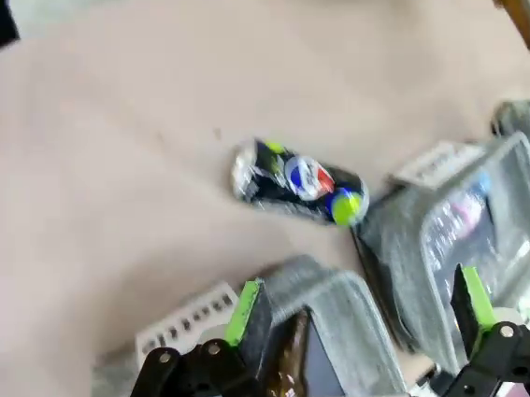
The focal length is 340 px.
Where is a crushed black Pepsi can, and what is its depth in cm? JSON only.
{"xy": [273, 177], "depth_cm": 30.0}
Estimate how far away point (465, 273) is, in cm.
12.0
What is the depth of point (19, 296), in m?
0.24
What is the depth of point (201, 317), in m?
0.28
